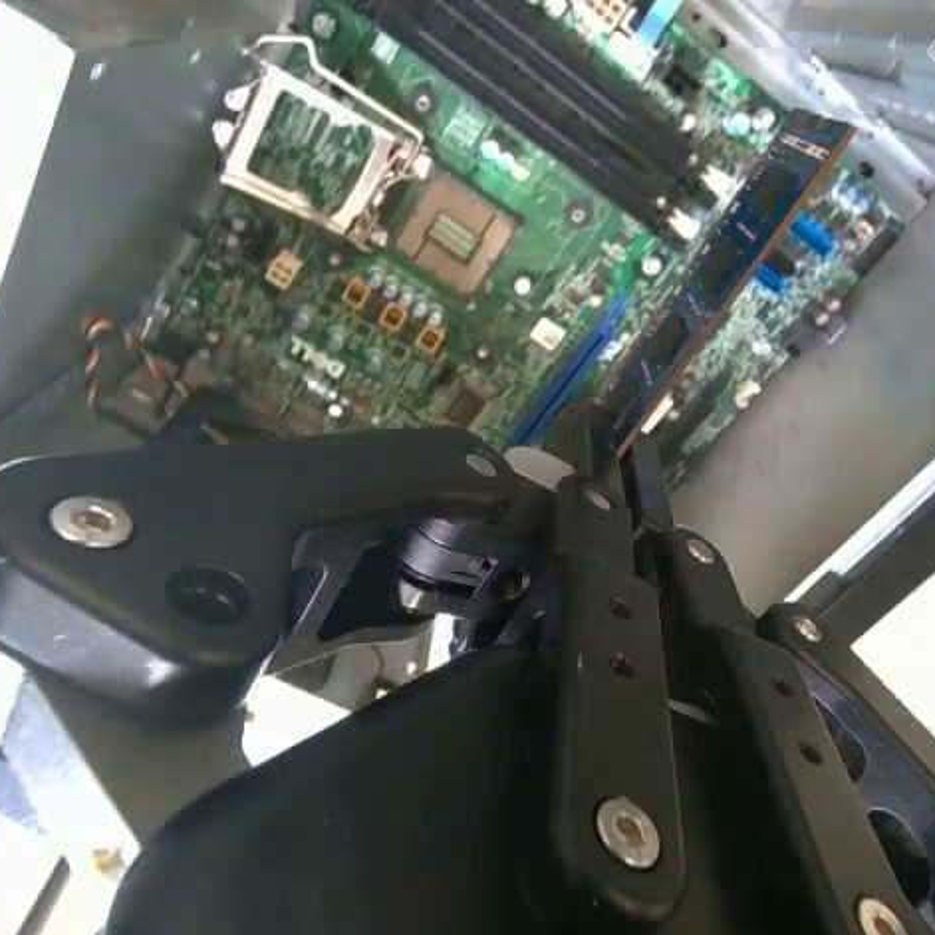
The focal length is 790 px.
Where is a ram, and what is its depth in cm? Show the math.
Location: (741, 223)
Opposite edges: (615, 427), (826, 117)
Apparent size = √((826 - 615)² + (427 - 117)²) = 375 px
True size ≈ 6.5 cm
Distance = focal length · true size / apparent size = 790 · 6.5 / 375 = 13.7 cm
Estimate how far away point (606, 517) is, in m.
0.120
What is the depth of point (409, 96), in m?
0.305
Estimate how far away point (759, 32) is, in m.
0.311
